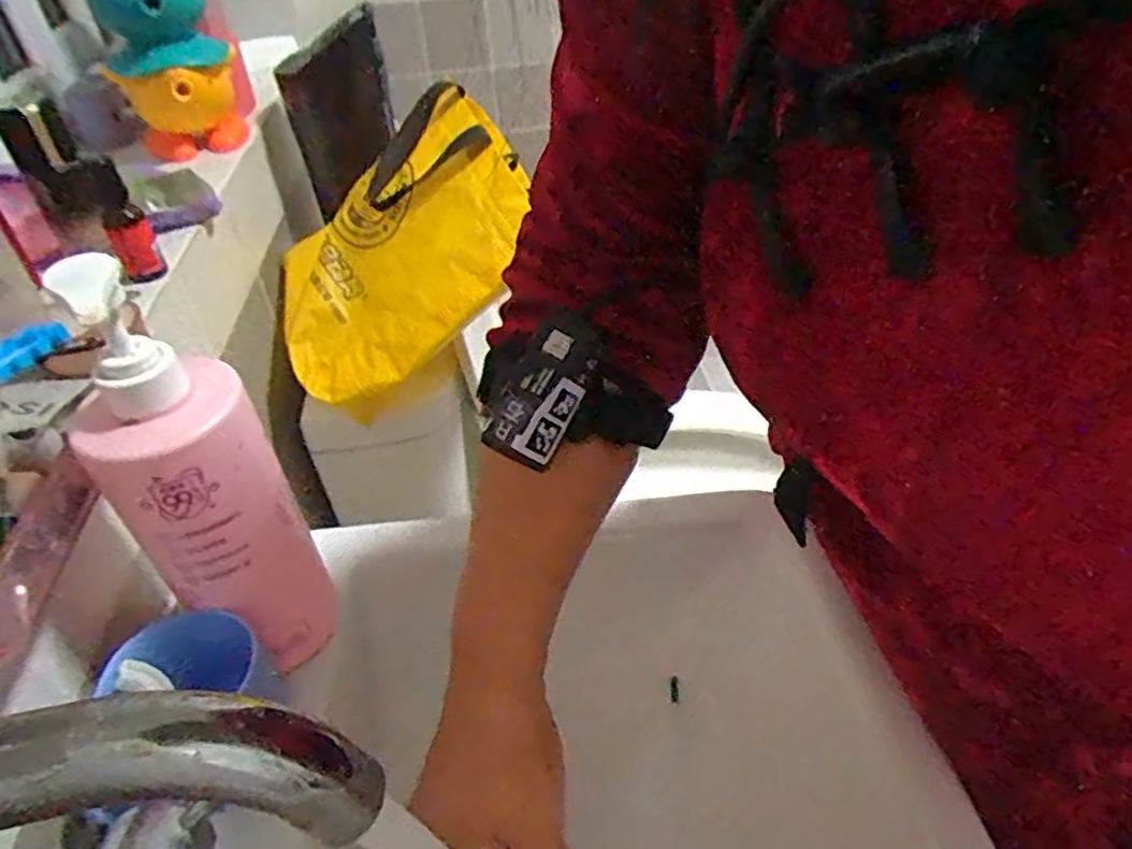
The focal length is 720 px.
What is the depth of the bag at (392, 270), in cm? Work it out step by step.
Edges: (508, 141), (299, 383)
Physical size ≈ 29.5 cm
Apparent size = √((508 - 299)² + (383 - 141)²) = 320 px
Depth = focal length × physical size / apparent size = 720 × 29.5 / 320 = 66.4 cm
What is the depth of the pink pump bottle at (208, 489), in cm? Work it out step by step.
Edges: (50, 266), (322, 647)
Physical size ≈ 24.9 cm
Apparent size = √((322 - 50)² + (647 - 266)²) = 468 px
Depth = focal length × physical size / apparent size = 720 × 24.9 / 468 = 38.3 cm
